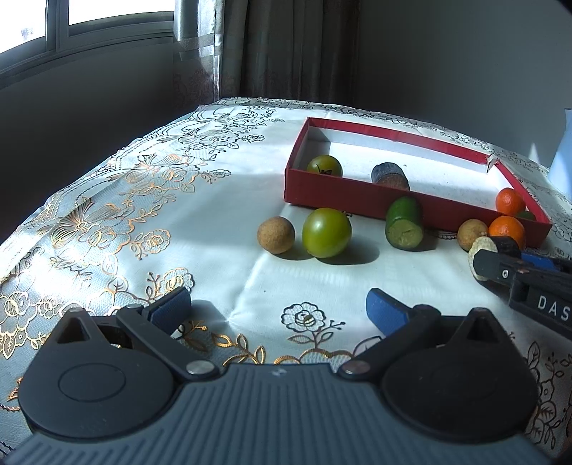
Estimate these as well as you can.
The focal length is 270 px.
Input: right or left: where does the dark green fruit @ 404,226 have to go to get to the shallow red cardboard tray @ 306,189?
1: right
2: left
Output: 2
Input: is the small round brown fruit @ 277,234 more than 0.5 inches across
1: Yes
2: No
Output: 1
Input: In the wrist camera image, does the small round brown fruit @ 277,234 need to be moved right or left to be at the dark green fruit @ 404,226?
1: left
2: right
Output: 2
